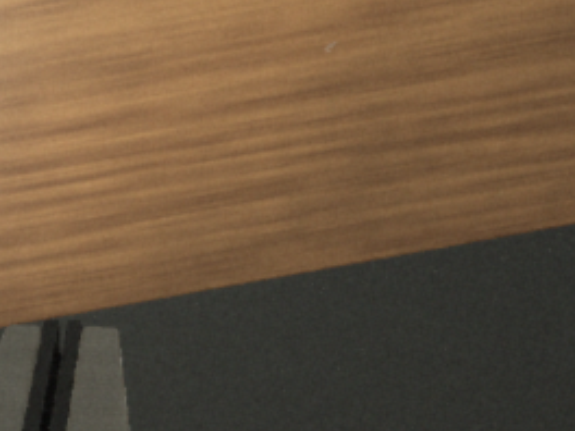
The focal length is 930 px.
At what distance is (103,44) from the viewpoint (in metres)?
0.30

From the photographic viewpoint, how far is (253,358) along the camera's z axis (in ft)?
5.05

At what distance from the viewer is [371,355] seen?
1.58 m

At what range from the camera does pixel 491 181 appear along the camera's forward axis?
13.80 inches

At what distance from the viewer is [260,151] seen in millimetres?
327

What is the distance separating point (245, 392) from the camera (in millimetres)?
1569

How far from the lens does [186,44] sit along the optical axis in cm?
30.4

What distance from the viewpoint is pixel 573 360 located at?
1664mm
